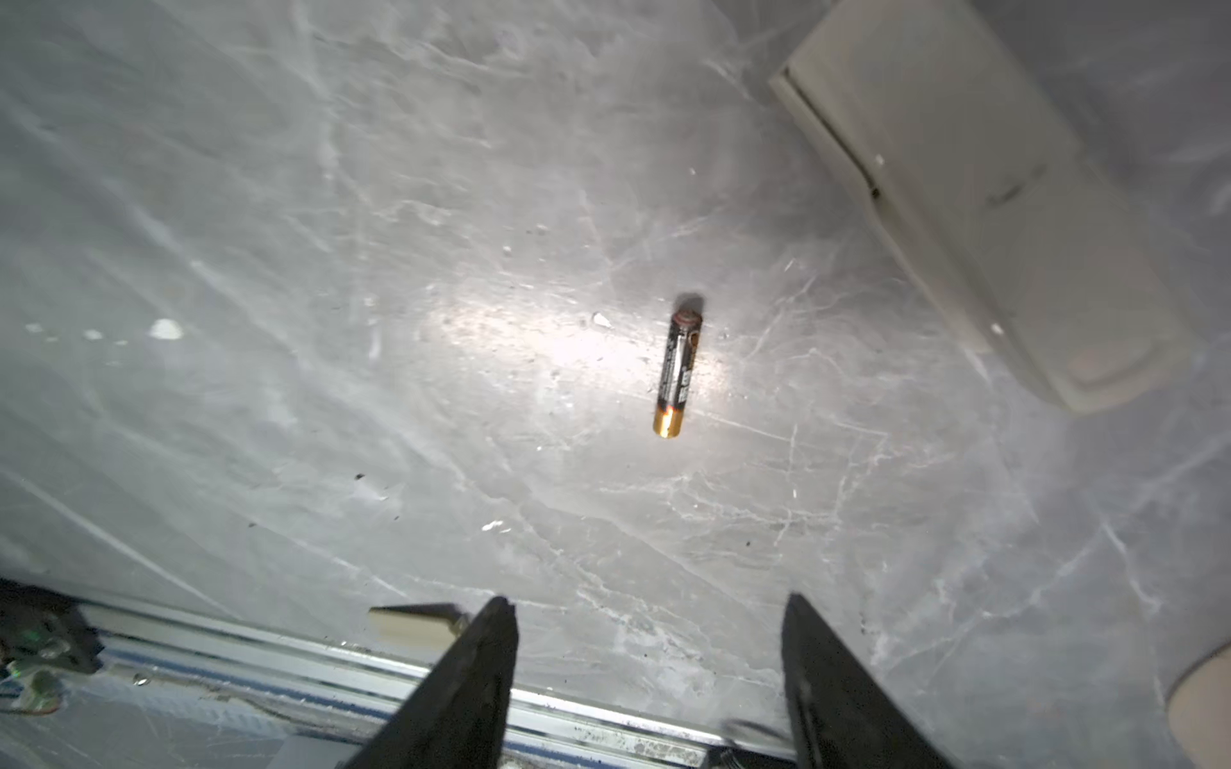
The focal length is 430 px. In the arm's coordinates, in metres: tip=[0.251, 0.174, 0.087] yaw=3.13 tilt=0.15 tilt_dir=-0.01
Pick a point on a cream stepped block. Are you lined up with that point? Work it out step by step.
Cream stepped block: pixel (986, 199)
Going straight down, the gripper lands at: (667, 431)
Error right in the image: about 0.063 m
Error up in the image: about 0.078 m
Image right, in the arm's axes = (cos(yaw), sin(yaw)) = (cos(3.13), sin(3.13)) = (-1.000, 0.012)
Image up, in the arm's axes = (-sin(yaw), cos(yaw)) = (-0.012, -1.000)
Move = error right * image right + error up * image up = 0.063 * (-1.000, 0.012) + 0.078 * (-0.012, -1.000) = (-0.064, -0.077) m
Target = tip + move = (0.251, 0.174) + (-0.064, -0.077) = (0.187, 0.097) m
Length of the move = sqrt((-0.064)^2 + (-0.077)^2) = 0.100 m
Lined up (within 0.02 m)? 0.100 >= 0.02, so no
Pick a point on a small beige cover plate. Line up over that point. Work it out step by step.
Small beige cover plate: pixel (409, 625)
Going straight down, the gripper lands at: (667, 431)
Error right in the image: about -0.141 m
Error up in the image: about -0.139 m
Image right, in the arm's axes = (cos(yaw), sin(yaw)) = (cos(3.13), sin(3.13)) = (-1.000, 0.012)
Image up, in the arm's axes = (-sin(yaw), cos(yaw)) = (-0.012, -1.000)
Move = error right * image right + error up * image up = -0.141 * (-1.000, 0.012) + (-0.139) * (-0.012, -1.000) = (0.143, 0.137) m
Target = tip + move = (0.251, 0.174) + (0.143, 0.137) = (0.394, 0.311) m
Length of the move = sqrt(0.143^2 + 0.137^2) = 0.198 m
Lined up before the move (within 0.02 m)? 0.198 >= 0.02, so no
